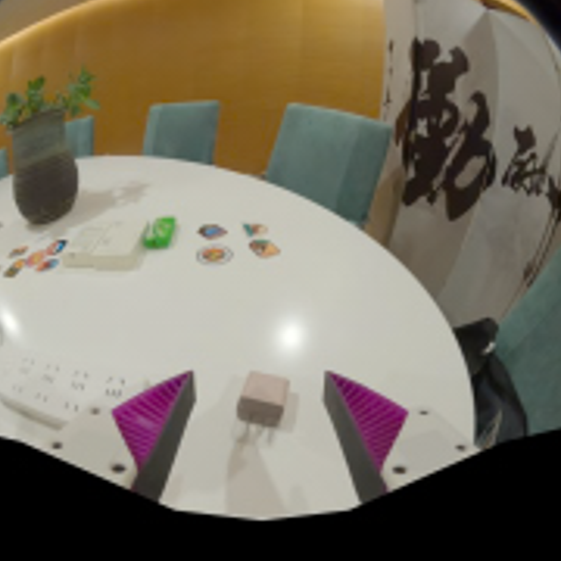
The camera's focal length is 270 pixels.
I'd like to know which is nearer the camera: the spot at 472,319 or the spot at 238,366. The spot at 238,366.
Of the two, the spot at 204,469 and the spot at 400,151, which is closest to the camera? The spot at 204,469.
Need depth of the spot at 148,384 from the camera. Roughly 221 mm.
